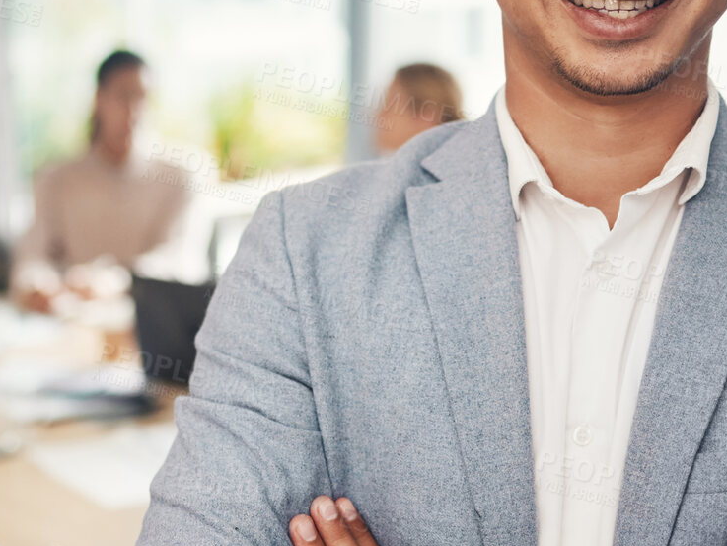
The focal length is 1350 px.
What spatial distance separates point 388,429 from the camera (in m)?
1.28

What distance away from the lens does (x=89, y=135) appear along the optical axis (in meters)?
4.81

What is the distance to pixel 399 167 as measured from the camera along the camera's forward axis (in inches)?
55.4

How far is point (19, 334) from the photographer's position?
381 centimetres

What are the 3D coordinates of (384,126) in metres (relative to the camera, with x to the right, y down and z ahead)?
(0.06, -0.47, 4.30)

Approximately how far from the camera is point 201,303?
3005 millimetres

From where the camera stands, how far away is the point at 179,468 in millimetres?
1282

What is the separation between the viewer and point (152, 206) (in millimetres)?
4809

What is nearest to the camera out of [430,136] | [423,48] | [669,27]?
[669,27]

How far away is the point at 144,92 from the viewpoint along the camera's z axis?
15.4 ft

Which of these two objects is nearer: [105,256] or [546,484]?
[546,484]

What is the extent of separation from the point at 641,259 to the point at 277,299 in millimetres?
358

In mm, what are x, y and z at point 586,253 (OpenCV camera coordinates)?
(218, -20, 1350)

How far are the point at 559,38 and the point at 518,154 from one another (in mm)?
156

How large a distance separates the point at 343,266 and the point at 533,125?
0.76 ft

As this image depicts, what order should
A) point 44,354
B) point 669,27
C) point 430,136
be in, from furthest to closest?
1. point 44,354
2. point 430,136
3. point 669,27

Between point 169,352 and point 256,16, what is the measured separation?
389cm

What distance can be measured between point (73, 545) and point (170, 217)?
2.54m

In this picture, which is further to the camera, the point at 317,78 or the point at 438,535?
the point at 317,78

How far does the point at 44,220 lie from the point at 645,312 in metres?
3.72

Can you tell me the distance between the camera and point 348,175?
141 cm

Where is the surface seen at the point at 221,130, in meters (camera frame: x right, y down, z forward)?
(-0.72, -0.72, 6.76)

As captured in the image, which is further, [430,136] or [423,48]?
[423,48]
